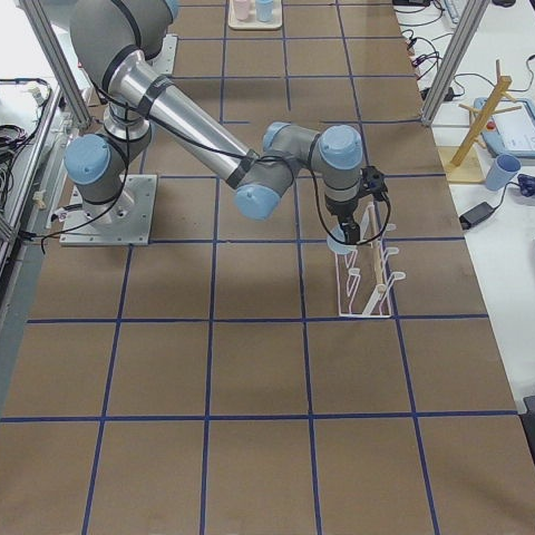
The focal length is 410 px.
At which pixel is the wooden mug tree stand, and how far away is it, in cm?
(465, 163), 140.1 cm
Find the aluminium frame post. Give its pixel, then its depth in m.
(461, 39), 1.142 m
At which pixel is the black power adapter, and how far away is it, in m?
(475, 215), 1.283 m
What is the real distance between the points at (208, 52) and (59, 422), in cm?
139.4
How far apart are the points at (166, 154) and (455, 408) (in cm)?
109.2
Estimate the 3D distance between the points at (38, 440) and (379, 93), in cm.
149.5
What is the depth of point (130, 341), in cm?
103.5
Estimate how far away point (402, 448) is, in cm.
90.7
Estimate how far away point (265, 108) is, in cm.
145.2
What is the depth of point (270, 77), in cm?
153.7
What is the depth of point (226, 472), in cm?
88.9
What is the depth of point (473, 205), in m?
1.32
